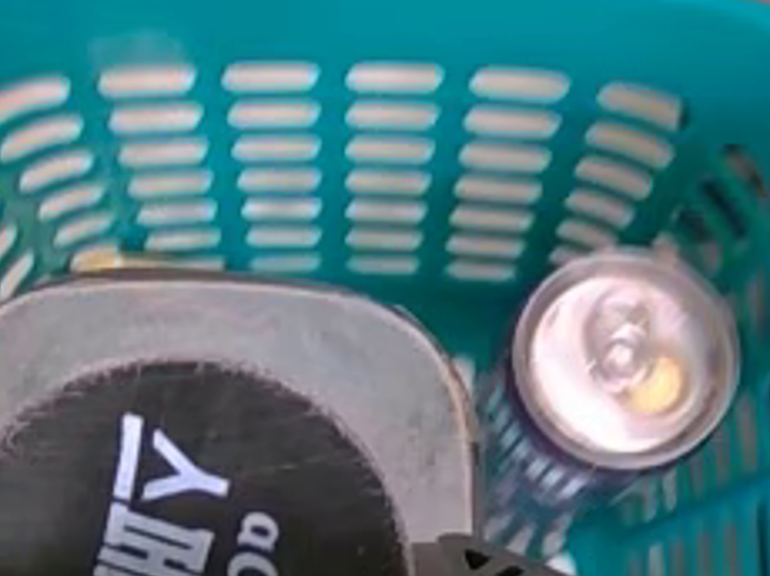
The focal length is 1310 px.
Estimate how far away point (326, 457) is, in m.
0.106
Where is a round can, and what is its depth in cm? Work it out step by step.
Position in the image: (614, 383)
Edges: (590, 254), (622, 483)
Span in the image = sqrt((622 - 590)**2 + (483 - 254)**2) = 231 px
Real span ~ 5.7 cm
Depth = focal length * real span / span in the image = 1310 * 5.7 / 231 = 32.3 cm
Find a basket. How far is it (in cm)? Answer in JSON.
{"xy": [420, 112], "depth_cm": 36.8}
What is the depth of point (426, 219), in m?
0.422
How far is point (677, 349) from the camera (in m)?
0.319
